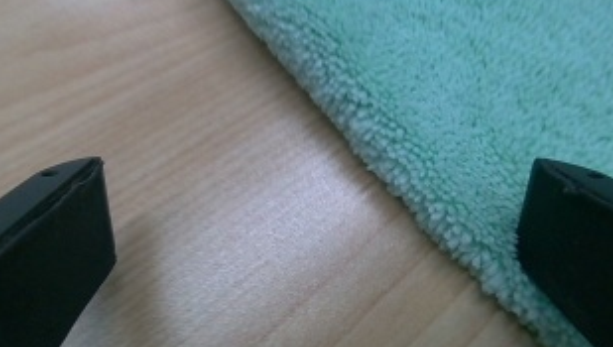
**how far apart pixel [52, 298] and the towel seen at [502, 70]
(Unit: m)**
~0.105 m.

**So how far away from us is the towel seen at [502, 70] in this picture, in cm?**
~10.5 cm.

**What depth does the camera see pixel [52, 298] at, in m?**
~0.067 m.

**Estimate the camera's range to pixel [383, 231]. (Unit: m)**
~0.107 m.

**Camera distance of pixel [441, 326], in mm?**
~98 mm.

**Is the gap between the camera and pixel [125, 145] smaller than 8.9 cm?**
No.

